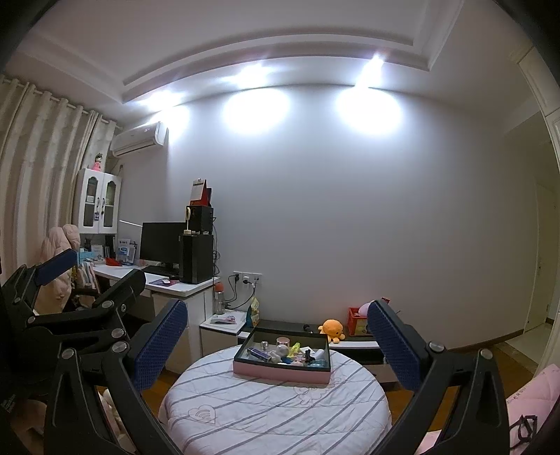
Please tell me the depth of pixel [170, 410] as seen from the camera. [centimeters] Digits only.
33.6
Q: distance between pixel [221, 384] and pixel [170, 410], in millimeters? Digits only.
168
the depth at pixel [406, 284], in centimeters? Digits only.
150.5
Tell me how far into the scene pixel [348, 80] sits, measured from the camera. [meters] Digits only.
1.508
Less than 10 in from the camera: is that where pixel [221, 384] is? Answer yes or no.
no
